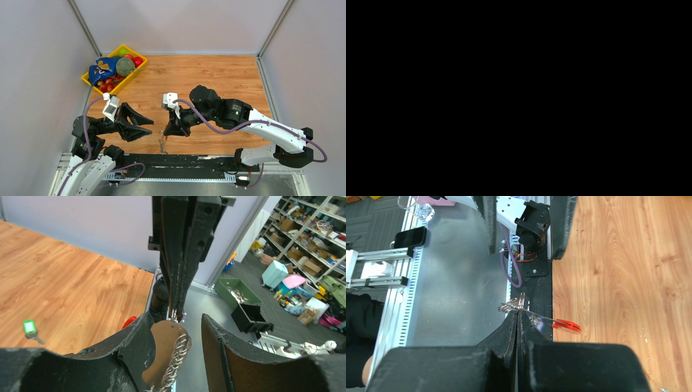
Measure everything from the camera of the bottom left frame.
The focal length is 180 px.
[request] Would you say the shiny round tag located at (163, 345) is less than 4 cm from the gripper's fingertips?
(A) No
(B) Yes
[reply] (A) No
